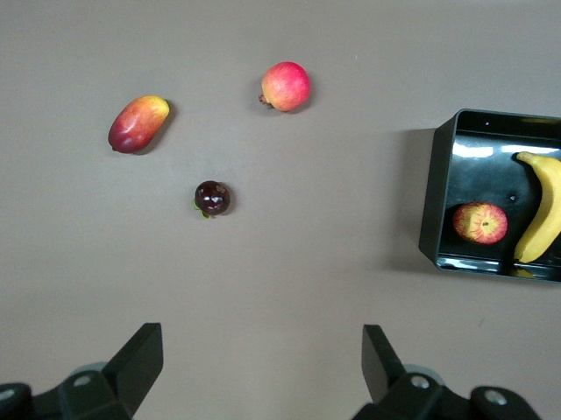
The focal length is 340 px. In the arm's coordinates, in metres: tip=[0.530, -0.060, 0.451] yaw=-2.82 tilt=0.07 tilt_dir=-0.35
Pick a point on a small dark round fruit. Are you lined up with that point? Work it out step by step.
Small dark round fruit: at (211, 194)
Where the gripper would land: (292, 236)
Gap right in the image ≈ -0.133 m
Gap up in the image ≈ 0.078 m
Image right, in the arm's axes = (cos(yaw), sin(yaw)) = (cos(-2.82), sin(-2.82)) = (-0.949, -0.316)
Image up, in the arm's axes = (-sin(yaw), cos(yaw)) = (0.316, -0.949)
Move = gap right × image right + gap up × image up = -0.133 × (-0.949, -0.316) + 0.078 × (0.316, -0.949) = (0.151, -0.032) m
New position = tip + move = (0.530, -0.060) + (0.151, -0.032) = (0.681, -0.092) m
Length of the move = √(0.151² + (-0.032)²) = 0.154 m
Lined up (within 0.02 m)? 0.154 ≥ 0.02, so no
